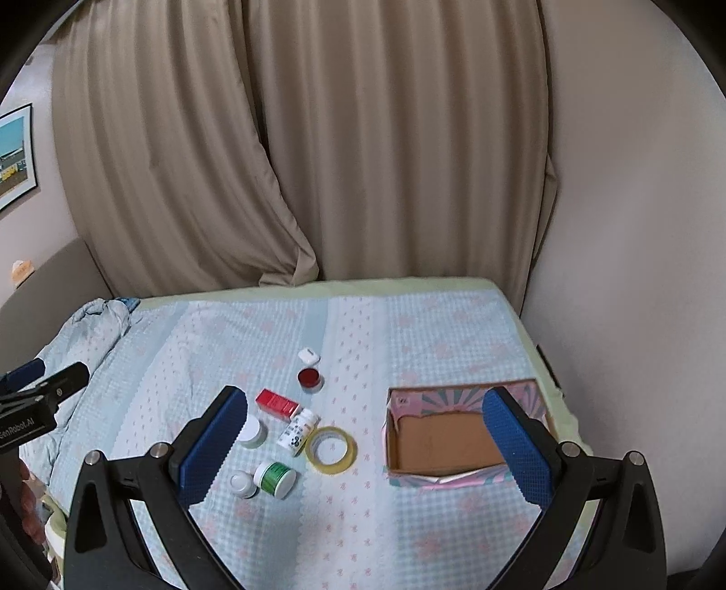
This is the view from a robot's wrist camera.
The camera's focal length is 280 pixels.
How far does the camera sit from the spot at column 573, row 381? In inches, please. Digits only.
Answer:
25.5
How far does the camera sit from the spot at column 473, row 294? In inches, please. Digits only.
Answer:
33.2
How far does the camera sit from the spot at column 359, row 262? In inches, please. Digits only.
Answer:
39.8
How far does the camera sit from the spot at column 228, row 471? In inches, please. Digits only.
Answer:
18.3
How far does the camera sit from the spot at column 508, row 115? In inches, please. Digits only.
Answer:
23.7
